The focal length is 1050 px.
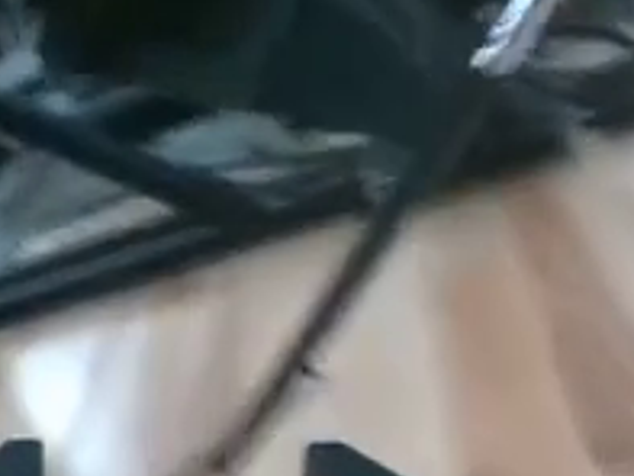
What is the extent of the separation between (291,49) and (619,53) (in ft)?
1.70

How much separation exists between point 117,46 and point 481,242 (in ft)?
1.24

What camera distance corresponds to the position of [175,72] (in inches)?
7.94

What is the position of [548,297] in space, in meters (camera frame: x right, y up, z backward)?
(0.097, -0.027, -0.487)

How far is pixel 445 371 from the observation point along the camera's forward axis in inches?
18.11

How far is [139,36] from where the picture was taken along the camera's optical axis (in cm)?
20.1

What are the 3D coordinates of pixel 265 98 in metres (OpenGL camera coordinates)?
(-0.010, 0.026, -0.200)

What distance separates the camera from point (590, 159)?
1.988 feet

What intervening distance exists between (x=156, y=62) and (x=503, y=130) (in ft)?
1.46

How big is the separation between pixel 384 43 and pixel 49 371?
1.457 feet

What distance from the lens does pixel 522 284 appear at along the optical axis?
506 millimetres

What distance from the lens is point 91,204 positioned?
80.1cm

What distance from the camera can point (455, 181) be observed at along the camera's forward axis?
2.091ft

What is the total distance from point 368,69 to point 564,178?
16.39 inches

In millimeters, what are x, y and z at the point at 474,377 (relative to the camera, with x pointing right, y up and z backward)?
(61, -57, -448)

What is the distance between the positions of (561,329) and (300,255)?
7.72 inches

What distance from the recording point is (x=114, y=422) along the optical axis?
1.673ft

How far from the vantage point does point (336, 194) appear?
0.64 metres
